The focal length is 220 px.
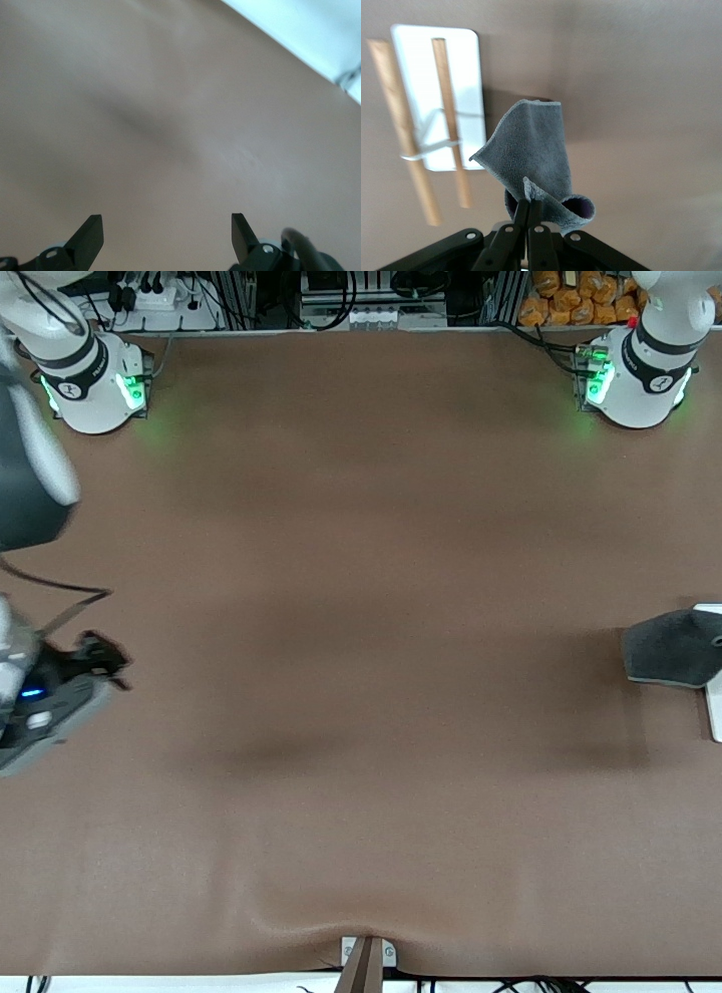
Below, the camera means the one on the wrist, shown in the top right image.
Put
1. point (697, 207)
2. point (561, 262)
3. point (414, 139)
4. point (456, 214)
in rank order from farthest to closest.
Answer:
point (697, 207), point (456, 214), point (414, 139), point (561, 262)

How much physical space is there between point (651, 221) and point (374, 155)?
0.665 m

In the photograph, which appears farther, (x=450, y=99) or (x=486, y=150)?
(x=450, y=99)

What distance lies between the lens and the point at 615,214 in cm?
56.0

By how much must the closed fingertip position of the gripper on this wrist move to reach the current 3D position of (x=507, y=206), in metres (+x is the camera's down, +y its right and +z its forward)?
(-0.006, -0.019, 0.015)

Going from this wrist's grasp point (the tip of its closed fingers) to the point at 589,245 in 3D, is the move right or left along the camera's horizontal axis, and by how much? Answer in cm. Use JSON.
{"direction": "right", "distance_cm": 3.2}

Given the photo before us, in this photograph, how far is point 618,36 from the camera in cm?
33.3

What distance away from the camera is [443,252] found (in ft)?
0.322

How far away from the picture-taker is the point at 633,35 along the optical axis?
33.6cm

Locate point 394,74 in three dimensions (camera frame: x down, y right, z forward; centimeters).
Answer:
(-5.9, -13.7, 19.9)

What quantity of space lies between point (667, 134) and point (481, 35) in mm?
396

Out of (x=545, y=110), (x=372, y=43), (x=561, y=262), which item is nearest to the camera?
(x=561, y=262)

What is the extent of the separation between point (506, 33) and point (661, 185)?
1.582ft

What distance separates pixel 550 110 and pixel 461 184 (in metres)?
0.161

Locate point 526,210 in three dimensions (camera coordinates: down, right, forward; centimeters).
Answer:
(4.8, -1.1, 14.6)

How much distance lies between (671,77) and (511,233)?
1.292ft

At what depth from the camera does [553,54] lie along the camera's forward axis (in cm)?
33.2

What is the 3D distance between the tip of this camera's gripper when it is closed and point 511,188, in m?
0.030

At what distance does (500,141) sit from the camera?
7.77 inches

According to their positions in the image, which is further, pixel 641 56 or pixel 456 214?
pixel 456 214

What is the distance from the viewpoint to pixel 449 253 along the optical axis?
98mm

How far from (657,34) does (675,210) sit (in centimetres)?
47.4

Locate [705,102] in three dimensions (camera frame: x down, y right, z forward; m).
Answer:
(-0.070, 0.315, 0.420)

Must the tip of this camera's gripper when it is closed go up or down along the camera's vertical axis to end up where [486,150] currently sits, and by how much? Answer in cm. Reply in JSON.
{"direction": "up", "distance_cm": 5.2}

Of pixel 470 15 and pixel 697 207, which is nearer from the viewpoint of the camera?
pixel 470 15

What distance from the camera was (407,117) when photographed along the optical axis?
219 millimetres

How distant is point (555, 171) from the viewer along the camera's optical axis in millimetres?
223
